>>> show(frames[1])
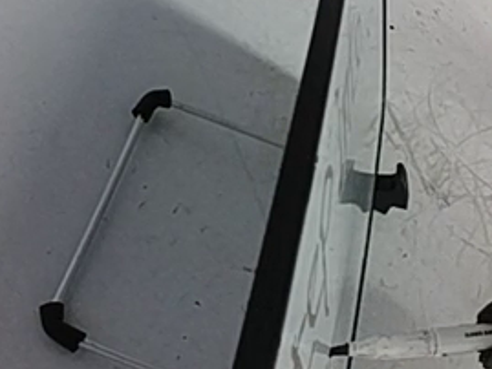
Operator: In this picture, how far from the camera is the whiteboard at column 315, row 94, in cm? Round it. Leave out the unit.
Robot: 12
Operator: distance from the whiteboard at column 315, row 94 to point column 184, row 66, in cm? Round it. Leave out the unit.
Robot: 29
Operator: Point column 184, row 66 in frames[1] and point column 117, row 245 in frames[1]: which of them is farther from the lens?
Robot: point column 184, row 66 in frames[1]
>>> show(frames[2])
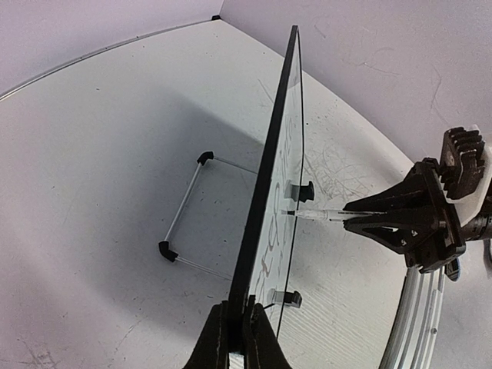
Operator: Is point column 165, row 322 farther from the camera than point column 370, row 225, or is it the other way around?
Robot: point column 165, row 322
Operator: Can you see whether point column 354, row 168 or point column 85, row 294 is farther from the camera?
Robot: point column 354, row 168
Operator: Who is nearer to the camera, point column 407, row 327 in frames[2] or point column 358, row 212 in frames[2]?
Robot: point column 358, row 212 in frames[2]
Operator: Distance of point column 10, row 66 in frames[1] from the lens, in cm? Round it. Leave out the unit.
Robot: 35
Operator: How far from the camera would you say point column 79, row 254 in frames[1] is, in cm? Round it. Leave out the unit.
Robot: 30
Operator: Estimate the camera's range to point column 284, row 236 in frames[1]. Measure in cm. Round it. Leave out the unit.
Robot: 10
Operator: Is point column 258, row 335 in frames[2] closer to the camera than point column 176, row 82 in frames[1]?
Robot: Yep
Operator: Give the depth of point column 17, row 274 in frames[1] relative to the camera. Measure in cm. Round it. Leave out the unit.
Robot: 28
